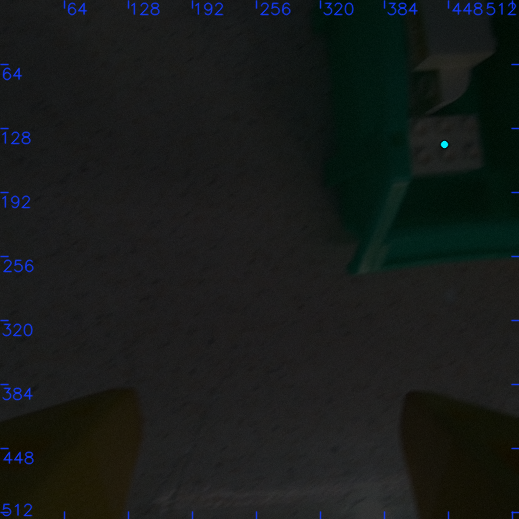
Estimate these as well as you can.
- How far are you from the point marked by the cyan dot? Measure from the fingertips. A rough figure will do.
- approx. 203 millimetres
